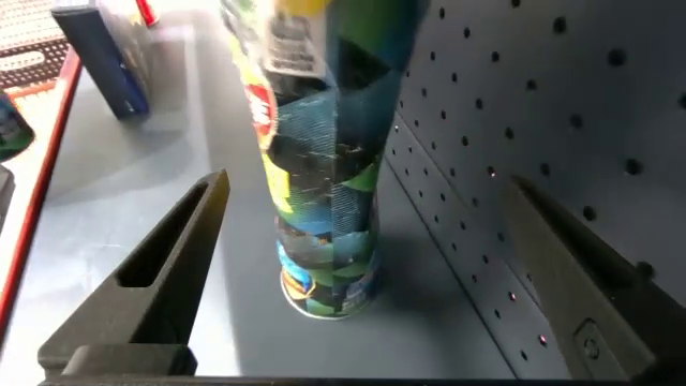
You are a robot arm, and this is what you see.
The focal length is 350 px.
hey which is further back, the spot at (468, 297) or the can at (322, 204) Of the spot at (468, 297) and the can at (322, 204), the more remote from the camera is the spot at (468, 297).
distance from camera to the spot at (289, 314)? Along the camera's viewing axis, the spot at (289, 314) is 24.3 cm out.
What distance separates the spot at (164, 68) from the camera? From the lens, the spot at (164, 68) is about 44.6 cm away.
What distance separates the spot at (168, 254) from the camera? Seen from the camera, the spot at (168, 254) lies at a depth of 8.8 cm.
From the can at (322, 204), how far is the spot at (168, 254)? The vector from the can at (322, 204) to the spot at (168, 254) has a length of 5.7 cm.
